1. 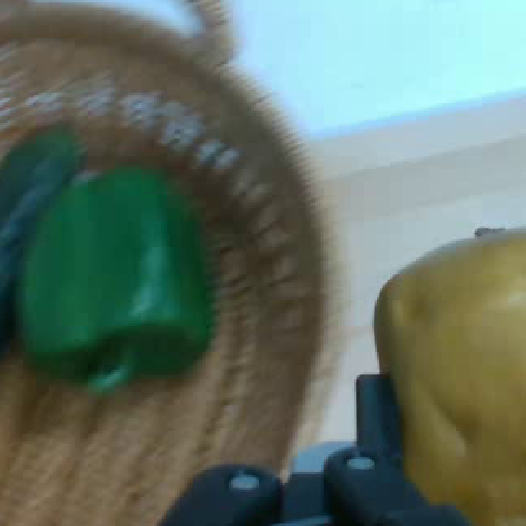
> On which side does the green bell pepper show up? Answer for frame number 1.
Left
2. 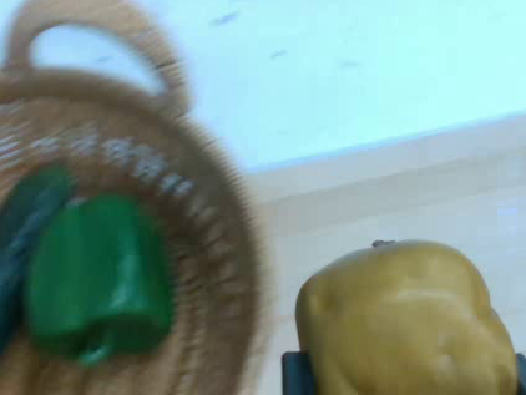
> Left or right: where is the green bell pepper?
Left
